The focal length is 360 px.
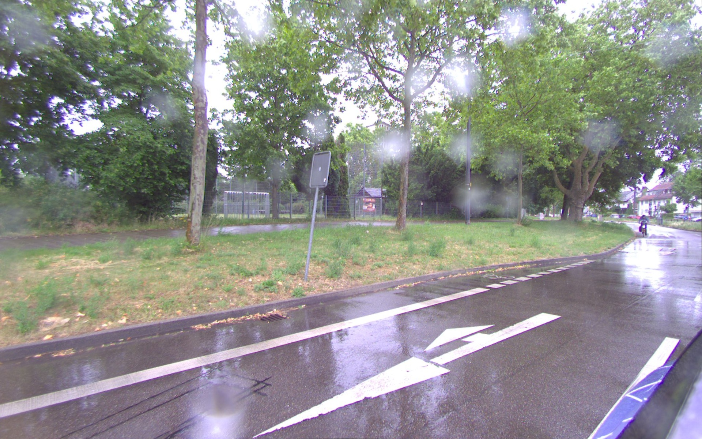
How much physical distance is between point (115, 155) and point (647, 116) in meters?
32.3

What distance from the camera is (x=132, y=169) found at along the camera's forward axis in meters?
13.6

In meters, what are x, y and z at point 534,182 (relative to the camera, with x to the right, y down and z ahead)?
(26.14, -4.47, 50.42)

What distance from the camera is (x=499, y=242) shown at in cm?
1421

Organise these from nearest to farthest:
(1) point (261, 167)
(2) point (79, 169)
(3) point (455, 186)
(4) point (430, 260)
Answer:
(4) point (430, 260) < (2) point (79, 169) < (1) point (261, 167) < (3) point (455, 186)

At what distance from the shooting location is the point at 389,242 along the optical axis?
38.1 ft

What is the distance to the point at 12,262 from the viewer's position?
655cm

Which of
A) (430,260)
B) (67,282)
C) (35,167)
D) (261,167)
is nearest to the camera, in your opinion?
(67,282)

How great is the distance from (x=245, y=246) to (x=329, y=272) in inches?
112

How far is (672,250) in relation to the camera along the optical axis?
1547cm

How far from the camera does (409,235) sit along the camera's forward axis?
41.9 feet

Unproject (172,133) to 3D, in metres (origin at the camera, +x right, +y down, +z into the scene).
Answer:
(-7.26, -3.28, 15.09)

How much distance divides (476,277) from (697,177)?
4854 centimetres

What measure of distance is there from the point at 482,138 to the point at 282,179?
12780mm

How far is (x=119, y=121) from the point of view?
1433 centimetres

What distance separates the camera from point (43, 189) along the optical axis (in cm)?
1251

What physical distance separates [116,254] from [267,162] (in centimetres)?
1037

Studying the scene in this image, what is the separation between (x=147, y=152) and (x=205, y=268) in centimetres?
889

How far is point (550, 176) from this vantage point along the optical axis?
34127mm

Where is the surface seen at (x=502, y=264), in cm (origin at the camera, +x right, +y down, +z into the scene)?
(456, 138, 1059)

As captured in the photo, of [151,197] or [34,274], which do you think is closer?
[34,274]

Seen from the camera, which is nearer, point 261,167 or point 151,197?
point 151,197

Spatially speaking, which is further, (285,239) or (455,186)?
(455,186)
